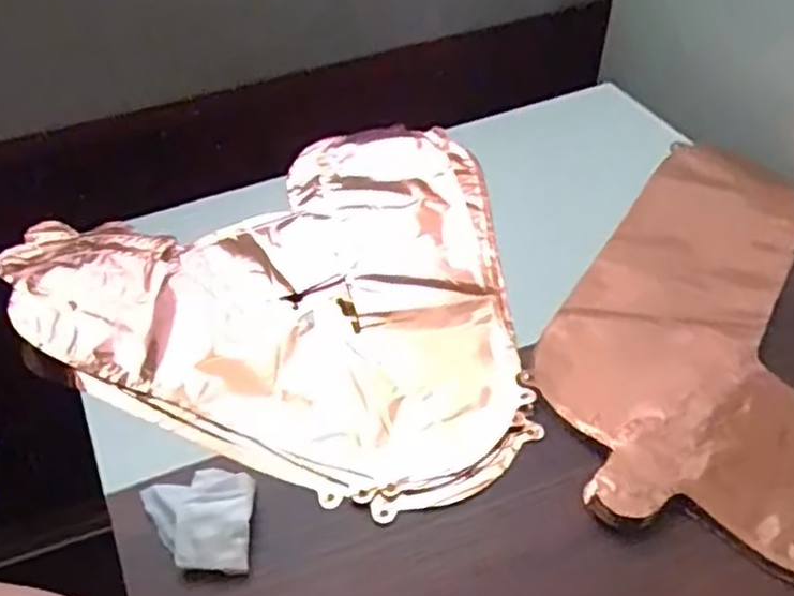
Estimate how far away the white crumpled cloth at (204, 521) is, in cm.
45.0
